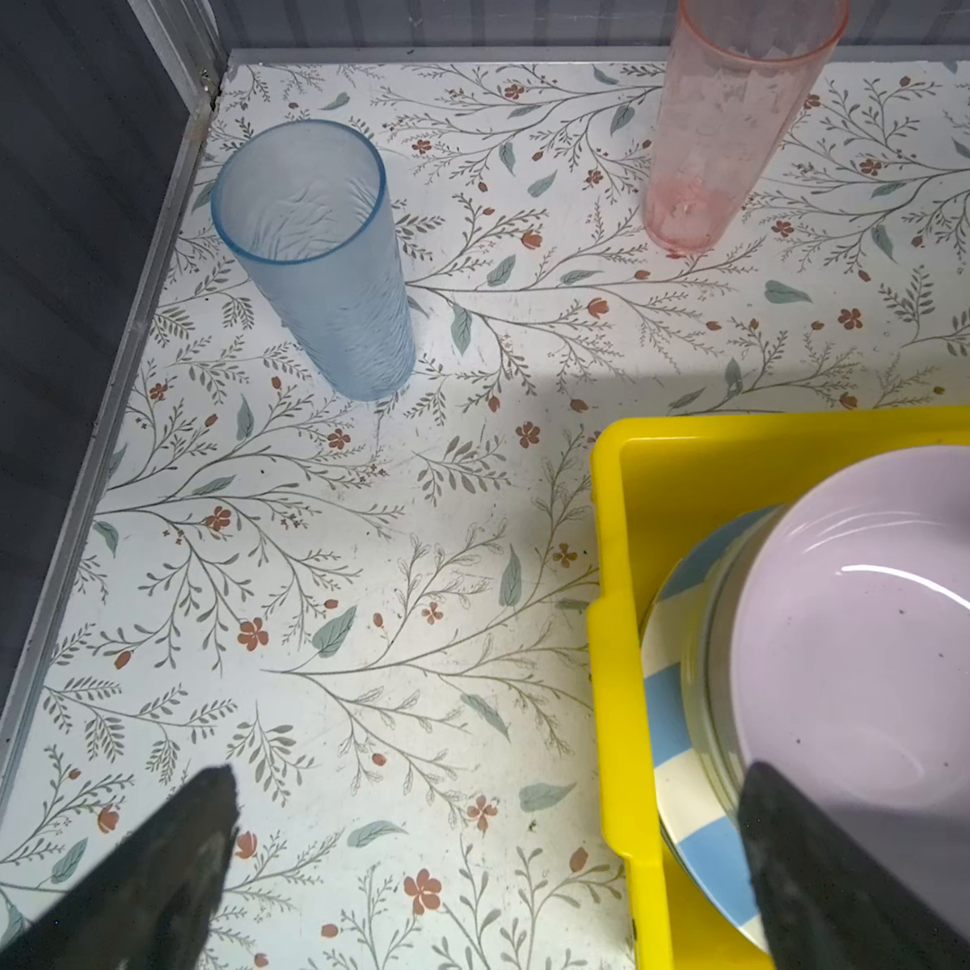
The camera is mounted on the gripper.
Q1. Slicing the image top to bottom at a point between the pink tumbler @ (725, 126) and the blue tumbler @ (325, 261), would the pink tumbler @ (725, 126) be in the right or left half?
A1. right

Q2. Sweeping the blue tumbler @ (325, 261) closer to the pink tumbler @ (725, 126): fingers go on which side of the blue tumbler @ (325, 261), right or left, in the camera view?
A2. left

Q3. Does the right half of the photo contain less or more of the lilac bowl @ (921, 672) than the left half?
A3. more

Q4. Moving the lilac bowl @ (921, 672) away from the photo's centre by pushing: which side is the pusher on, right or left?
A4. left

